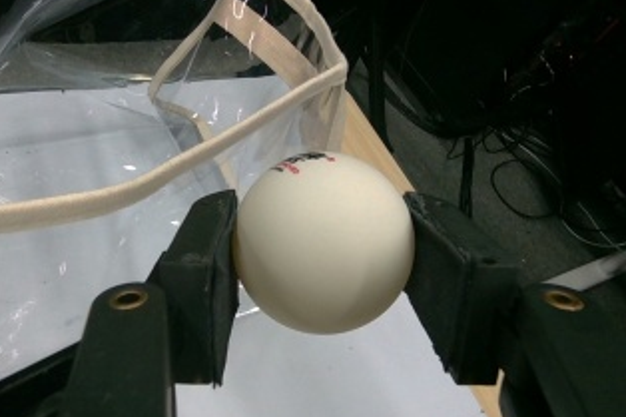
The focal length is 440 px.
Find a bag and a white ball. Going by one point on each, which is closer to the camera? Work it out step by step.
Bag: at (116, 86), depth ≈ 39.2 cm
White ball: at (323, 228), depth ≈ 8.2 cm
Compare the depths: 8.2 < 39.2
Closer: white ball
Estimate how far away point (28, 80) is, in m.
0.376
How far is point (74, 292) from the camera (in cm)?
31.4
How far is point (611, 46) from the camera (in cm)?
138.8
